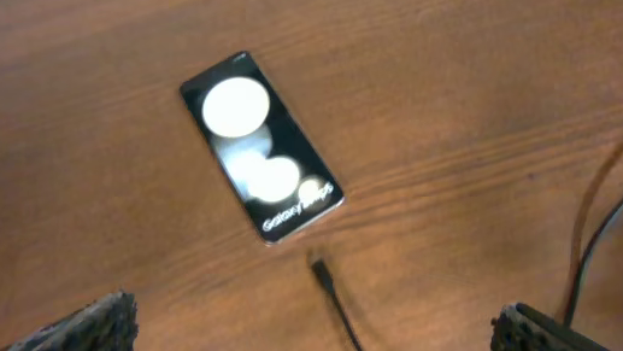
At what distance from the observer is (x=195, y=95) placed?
0.34m

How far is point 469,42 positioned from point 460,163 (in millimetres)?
113

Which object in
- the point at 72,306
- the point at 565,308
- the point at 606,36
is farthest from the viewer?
the point at 606,36

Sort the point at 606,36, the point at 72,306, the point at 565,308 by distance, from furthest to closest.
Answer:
the point at 606,36 > the point at 72,306 > the point at 565,308

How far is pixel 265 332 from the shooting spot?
0.893 ft

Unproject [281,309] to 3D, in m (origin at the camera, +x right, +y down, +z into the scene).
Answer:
(-0.021, 0.095, 0.276)

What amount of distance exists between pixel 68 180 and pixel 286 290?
20.9cm

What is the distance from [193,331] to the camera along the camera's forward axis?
10.95 inches

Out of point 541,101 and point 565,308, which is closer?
point 565,308

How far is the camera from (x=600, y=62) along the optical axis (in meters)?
0.31

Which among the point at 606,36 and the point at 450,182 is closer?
the point at 450,182

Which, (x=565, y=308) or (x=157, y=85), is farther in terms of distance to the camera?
(x=157, y=85)

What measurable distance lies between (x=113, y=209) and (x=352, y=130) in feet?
0.67

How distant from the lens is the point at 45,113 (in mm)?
360

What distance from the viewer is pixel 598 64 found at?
0.31 metres

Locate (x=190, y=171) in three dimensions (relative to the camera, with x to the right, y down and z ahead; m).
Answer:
(-0.098, -0.003, 0.323)

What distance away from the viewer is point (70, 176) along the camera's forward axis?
334 mm

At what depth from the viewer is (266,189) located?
0.990ft

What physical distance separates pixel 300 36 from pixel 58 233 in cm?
26.2

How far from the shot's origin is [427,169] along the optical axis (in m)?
0.30

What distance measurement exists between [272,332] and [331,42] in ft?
0.81

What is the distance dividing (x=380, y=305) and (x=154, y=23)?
0.33m

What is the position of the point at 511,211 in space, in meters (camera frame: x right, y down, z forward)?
(0.147, 0.027, 0.281)
